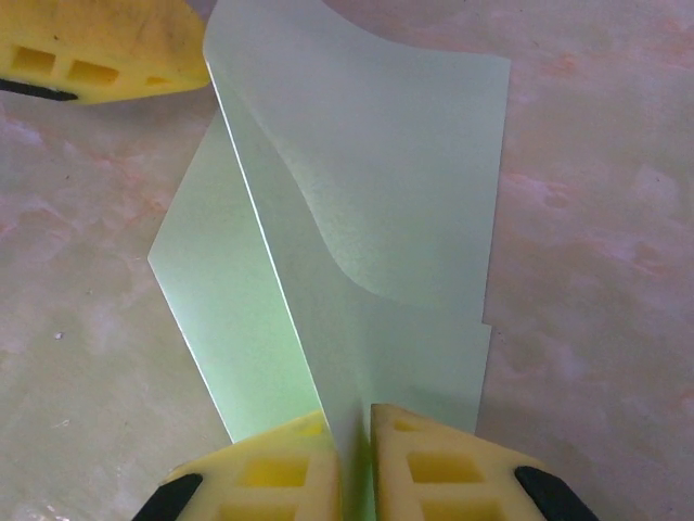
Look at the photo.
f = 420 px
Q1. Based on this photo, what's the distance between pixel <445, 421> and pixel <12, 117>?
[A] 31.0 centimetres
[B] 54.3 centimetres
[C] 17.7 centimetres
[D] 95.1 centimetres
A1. C

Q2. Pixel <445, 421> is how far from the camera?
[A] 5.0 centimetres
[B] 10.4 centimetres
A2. B

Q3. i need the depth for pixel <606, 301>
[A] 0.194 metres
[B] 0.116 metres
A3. B

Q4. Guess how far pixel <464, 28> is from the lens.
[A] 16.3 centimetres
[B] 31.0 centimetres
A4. A

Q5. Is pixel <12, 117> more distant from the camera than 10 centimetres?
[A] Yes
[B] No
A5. A

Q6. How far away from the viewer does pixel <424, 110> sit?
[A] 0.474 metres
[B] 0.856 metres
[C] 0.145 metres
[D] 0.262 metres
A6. C

